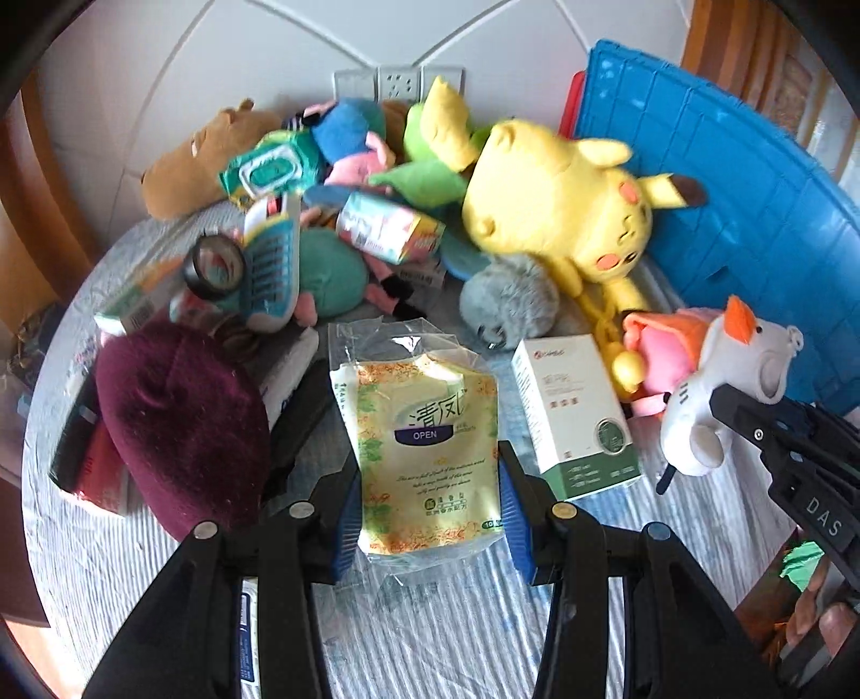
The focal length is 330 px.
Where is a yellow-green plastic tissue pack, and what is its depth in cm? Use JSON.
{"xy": [425, 451], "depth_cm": 10.3}
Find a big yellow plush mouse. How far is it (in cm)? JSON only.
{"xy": [563, 214], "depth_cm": 26.1}
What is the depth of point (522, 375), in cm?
27.7
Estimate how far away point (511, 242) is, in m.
0.290
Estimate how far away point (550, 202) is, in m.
0.255
